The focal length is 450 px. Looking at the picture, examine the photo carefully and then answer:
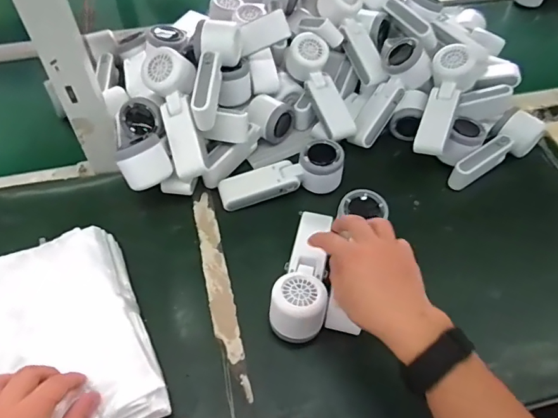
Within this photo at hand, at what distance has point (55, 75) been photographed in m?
0.49

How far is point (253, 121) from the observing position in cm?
64.3

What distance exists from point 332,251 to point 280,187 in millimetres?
165

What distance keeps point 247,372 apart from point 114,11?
1.00m

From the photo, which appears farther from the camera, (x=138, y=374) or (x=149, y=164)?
(x=149, y=164)

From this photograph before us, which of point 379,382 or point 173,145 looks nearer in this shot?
point 379,382

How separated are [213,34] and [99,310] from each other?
37.3 centimetres

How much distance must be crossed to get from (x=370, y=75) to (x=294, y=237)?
11.23 inches

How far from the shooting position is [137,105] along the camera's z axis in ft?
1.91

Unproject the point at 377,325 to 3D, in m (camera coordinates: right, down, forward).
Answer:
(0.085, 0.101, 0.387)

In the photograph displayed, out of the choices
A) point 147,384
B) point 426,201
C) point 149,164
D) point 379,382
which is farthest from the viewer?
point 426,201

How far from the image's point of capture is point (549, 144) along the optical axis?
0.68m

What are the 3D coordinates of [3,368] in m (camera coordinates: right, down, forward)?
(-0.247, 0.143, 0.408)

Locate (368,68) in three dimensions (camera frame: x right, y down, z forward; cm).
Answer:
(13.3, -20.9, 66.7)

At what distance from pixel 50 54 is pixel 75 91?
0.05 metres

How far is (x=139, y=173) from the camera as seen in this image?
54.9 cm

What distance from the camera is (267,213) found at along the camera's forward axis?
0.58 meters

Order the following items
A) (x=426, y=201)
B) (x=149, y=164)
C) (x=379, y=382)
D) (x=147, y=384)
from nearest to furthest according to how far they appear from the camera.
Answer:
1. (x=147, y=384)
2. (x=379, y=382)
3. (x=149, y=164)
4. (x=426, y=201)

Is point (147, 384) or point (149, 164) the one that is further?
point (149, 164)

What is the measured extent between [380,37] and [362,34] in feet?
0.18

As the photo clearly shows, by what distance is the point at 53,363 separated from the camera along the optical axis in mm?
418

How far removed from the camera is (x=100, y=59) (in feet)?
2.42

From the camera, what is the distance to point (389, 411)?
0.44m
